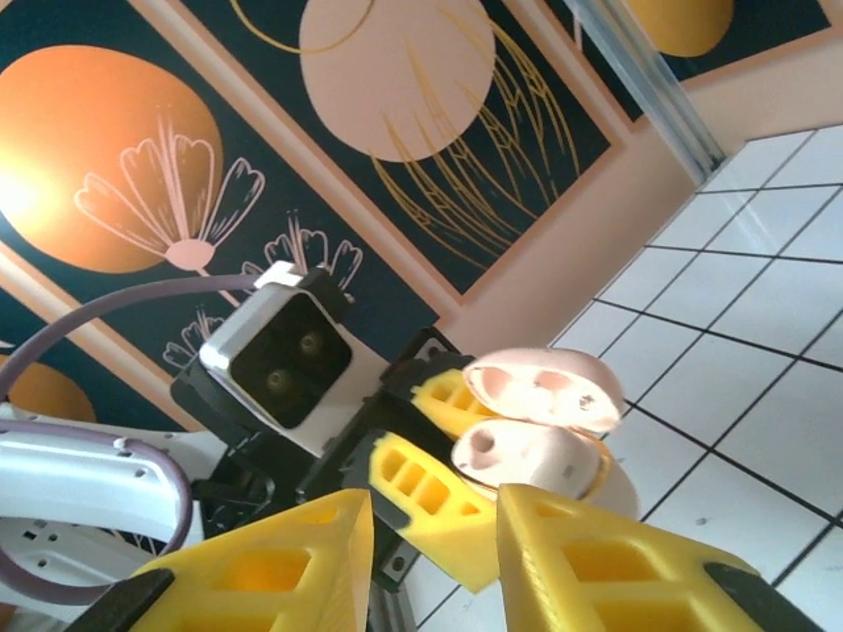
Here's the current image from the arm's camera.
**Distance from the end of the fingers to the case at [547, 386], please.
Options: 3 in | 4 in | 5 in**
3 in

